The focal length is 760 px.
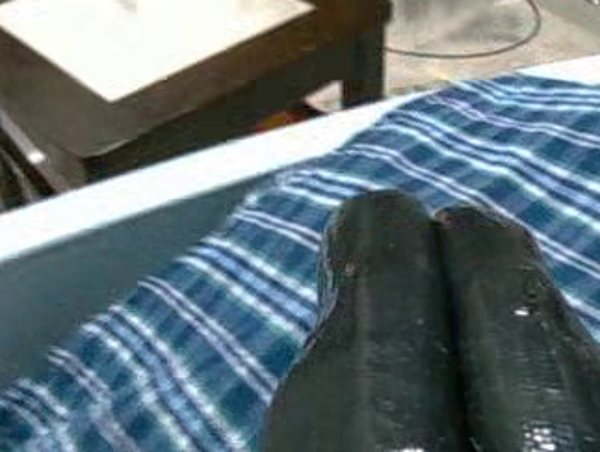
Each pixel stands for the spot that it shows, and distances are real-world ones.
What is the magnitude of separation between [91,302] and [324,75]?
549 millimetres

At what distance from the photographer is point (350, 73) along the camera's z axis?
2.836 feet

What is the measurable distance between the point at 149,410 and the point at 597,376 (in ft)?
0.647

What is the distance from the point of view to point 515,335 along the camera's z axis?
0.209 ft

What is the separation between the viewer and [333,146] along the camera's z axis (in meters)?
0.346

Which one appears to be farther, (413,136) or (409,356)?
(413,136)

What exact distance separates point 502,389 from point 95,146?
0.653 metres

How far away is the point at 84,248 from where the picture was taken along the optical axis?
32.2 centimetres

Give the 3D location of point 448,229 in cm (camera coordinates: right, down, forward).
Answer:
(1.7, 0.0, 8.5)

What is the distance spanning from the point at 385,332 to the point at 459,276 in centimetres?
1.4

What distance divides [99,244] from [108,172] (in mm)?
371

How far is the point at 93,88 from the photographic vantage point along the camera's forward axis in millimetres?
755

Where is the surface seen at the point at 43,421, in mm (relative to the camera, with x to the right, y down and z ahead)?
(-87, 67, 271)

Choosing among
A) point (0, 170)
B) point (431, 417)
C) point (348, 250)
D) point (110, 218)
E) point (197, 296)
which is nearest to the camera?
point (431, 417)

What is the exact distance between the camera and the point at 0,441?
28.8 cm

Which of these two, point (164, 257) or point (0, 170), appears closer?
point (164, 257)

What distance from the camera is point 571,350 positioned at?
0.205ft

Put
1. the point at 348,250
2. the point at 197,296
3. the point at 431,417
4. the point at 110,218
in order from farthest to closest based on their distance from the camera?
1. the point at 110,218
2. the point at 197,296
3. the point at 348,250
4. the point at 431,417

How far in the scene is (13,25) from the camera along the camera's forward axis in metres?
0.852

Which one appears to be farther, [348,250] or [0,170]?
[0,170]

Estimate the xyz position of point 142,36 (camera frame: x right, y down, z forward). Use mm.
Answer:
(-169, -206, 829)

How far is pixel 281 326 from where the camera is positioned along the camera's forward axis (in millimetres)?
236
